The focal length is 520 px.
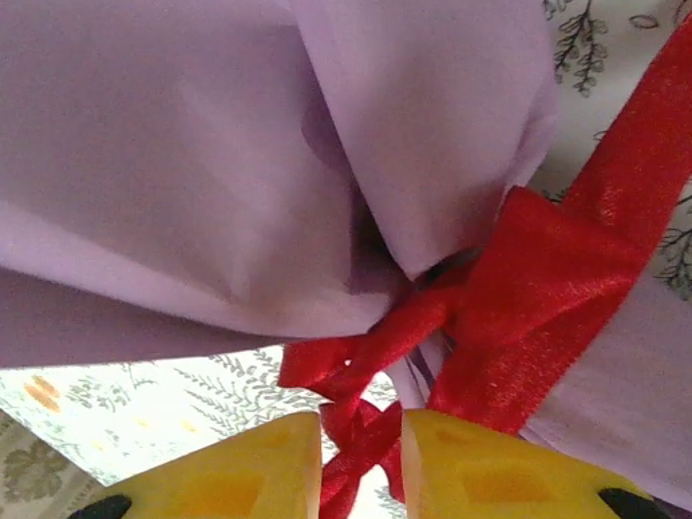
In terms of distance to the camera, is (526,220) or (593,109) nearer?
(526,220)

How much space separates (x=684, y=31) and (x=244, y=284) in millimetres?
81

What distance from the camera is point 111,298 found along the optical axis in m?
0.083

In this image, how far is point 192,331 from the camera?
9.1 centimetres

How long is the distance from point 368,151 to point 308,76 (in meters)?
0.019

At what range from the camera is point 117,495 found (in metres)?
0.066

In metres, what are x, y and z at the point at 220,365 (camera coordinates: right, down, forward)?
(-0.063, 0.053, 0.264)

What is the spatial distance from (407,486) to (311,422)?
0.063 ft

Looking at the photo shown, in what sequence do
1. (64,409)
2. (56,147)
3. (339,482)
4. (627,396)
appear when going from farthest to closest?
(64,409) → (339,482) → (627,396) → (56,147)

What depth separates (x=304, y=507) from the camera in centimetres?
7.0

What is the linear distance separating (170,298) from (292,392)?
0.579 ft

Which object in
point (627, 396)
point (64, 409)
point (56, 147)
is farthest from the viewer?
point (64, 409)

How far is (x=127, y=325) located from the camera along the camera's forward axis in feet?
0.276

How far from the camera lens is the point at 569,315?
0.081 m

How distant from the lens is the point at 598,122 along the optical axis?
0.108m

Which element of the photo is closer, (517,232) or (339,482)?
(517,232)

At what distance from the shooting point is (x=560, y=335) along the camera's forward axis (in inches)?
3.30

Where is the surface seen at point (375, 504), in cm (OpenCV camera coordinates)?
(1.7, 13.8, 29.8)

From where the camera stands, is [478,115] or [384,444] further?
[384,444]

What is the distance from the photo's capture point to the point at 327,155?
91 millimetres

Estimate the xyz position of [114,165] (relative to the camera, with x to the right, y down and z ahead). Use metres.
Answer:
(-0.033, -0.013, 0.074)

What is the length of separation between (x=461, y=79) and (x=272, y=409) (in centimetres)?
23.1

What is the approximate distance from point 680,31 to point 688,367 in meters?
0.062
